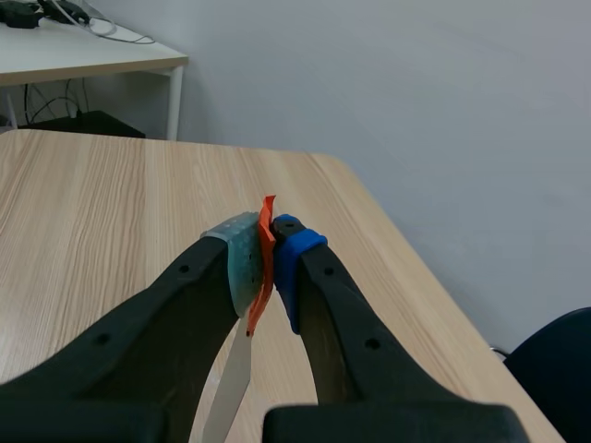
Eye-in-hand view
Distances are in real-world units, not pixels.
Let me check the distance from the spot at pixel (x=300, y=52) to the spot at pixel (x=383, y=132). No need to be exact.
30 cm.
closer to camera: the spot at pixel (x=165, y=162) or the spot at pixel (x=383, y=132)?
The spot at pixel (x=165, y=162).
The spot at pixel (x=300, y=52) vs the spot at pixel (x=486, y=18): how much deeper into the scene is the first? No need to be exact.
20 cm.
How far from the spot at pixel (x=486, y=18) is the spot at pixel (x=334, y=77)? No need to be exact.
35 cm.
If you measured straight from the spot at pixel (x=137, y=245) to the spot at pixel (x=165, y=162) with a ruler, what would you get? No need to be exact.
20 cm.
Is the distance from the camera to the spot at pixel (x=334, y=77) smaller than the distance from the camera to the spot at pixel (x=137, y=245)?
No.
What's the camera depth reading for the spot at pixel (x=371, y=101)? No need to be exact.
90 cm.
